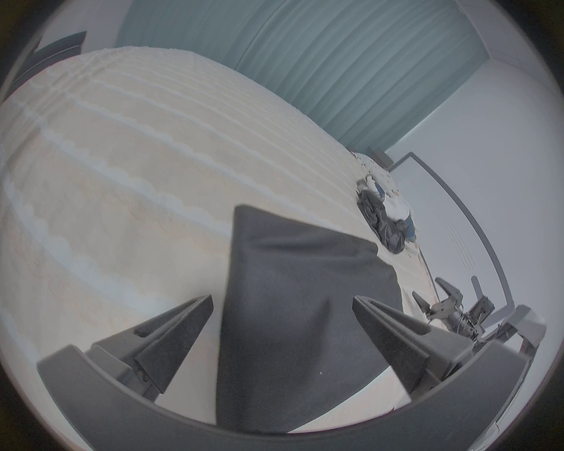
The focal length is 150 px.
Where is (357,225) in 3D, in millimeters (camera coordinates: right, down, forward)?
(172, -1, 323)

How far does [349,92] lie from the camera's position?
3.358ft

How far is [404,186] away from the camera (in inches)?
41.17

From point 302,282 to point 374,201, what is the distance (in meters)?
0.367

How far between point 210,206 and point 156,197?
48mm

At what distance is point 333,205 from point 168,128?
302 millimetres

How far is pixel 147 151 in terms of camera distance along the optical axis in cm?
11.6

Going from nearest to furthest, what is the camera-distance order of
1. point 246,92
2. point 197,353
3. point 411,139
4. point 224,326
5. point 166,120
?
point 197,353, point 224,326, point 166,120, point 246,92, point 411,139

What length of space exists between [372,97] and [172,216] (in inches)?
68.98

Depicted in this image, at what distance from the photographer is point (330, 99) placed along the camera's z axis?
109.5 centimetres

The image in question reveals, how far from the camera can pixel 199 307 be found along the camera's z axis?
74mm

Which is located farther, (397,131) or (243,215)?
(397,131)

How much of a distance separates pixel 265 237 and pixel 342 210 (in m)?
0.228

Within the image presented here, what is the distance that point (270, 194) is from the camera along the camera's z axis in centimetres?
19.5

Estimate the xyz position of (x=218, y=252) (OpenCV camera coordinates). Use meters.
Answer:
(-0.050, 0.022, 0.115)

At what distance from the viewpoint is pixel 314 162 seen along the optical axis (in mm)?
380

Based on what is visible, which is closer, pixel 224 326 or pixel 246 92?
pixel 224 326

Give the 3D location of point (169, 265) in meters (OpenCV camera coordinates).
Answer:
(-0.077, 0.027, 0.088)

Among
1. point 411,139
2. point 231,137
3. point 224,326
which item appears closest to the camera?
point 224,326

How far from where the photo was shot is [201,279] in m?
0.097

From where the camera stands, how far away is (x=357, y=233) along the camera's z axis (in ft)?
0.978

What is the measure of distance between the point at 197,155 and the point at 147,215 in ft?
0.317

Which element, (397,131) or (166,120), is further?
(397,131)
